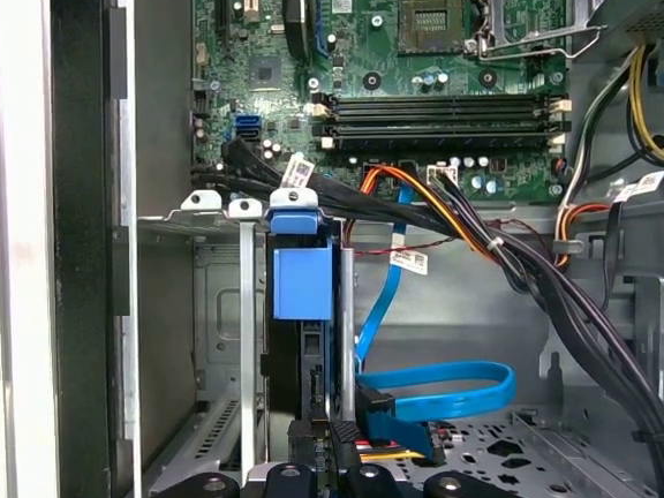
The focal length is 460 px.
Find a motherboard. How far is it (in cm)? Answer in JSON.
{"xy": [355, 76], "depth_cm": 30.3}
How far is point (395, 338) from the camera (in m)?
0.324
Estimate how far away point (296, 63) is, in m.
0.306
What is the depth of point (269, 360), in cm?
17.3
